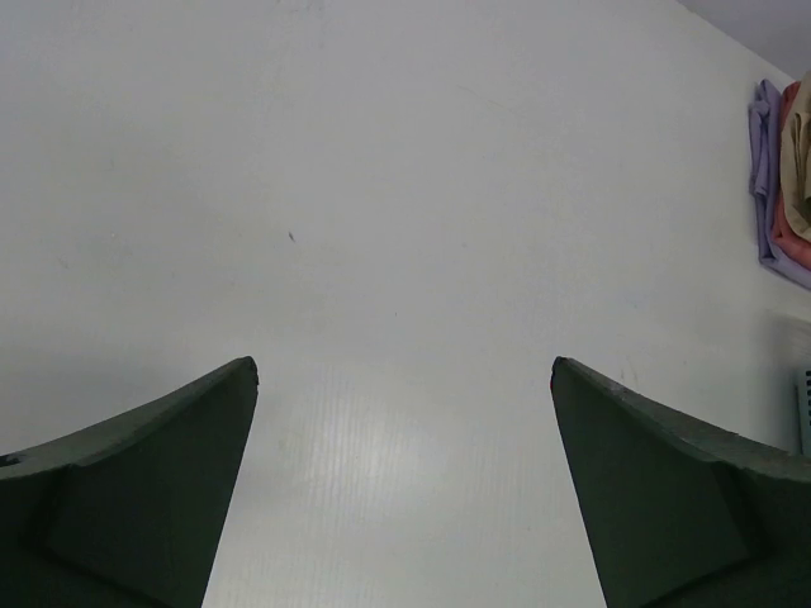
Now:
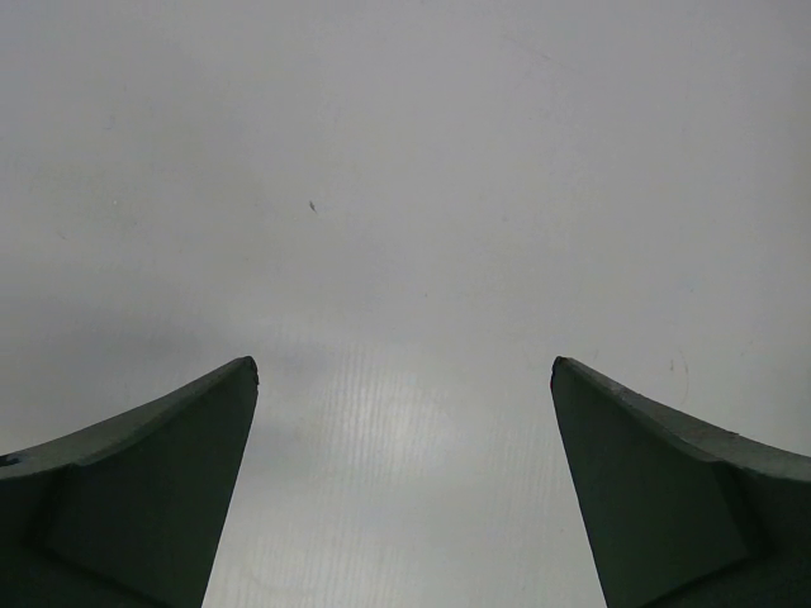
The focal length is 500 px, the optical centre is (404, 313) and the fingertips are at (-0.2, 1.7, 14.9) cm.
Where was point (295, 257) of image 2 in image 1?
[276, 281]
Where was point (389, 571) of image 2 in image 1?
[372, 574]
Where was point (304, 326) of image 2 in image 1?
[284, 342]
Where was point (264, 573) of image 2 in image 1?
[252, 574]
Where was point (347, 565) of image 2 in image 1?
[330, 568]
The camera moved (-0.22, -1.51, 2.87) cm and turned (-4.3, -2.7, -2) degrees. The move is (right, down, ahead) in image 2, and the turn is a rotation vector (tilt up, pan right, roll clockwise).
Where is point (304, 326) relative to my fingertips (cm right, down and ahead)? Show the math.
Same point in image 1: (284, 342)
Lens distortion: small
With the camera's turn undone = (284, 342) rotated by (4.3, 2.7, 2) degrees = (309, 301)
Disparity in y = 301 - 326 = -25 px
Pixels from centre = 301 - 313 = -12 px
Depth = (focal length · move down - pixels from centre · move ahead) / disparity = (500 · (-1.51) - (-12) · 2.87) / (-25) = (-755 - (-34.44)) / (-25) = -720.56 / (-25) = 28.8 cm
Right of the camera = (x - centre x) · depth / focal length = (304 - 404) · 28.8 / 500 = -5.8 cm
Down from the camera = (y - centre y) · depth / focal length = (326 - 313) · 28.8 / 500 = 0.7 cm
From the fingertips = (right, down, depth) - fingertips = (-5.8, 0.7, 28.8) - (-0.2, 1.7, 14.9) = (-5.6, -1.0, 13.9) cm
If I closed now, would that point be between the fingertips? no
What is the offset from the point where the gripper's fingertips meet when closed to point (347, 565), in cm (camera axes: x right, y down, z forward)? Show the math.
Same point in image 1: (330, 568)
Lens distortion: small
With the camera's turn undone = (330, 568) rotated by (4.3, 2.7, 2) degrees = (348, 519)
Disparity in y = 519 - 565 = -46 px
Pixels from centre = 519 - 313 = 206 px
Depth = (focal length · move down - pixels from centre · move ahead) / disparity = (500 · (-1.51) - 206 · 2.87) / (-46) = (-755 - 591.22) / (-46) = -1346.22 / (-46) = 29.3 cm
Right of the camera = (x - centre x) · depth / focal length = (347 - 404) · 29.3 / 500 = -3.3 cm
Down from the camera = (y - centre y) · depth / focal length = (565 - 313) · 29.3 / 500 = 14.8 cm
From the fingertips = (right, down, depth) - fingertips = (-3.3, 14.8, 29.3) - (-0.2, 1.7, 14.9) = (-3.1, 13.1, 14.4) cm
If I closed now, would that point be between the fingertips? no
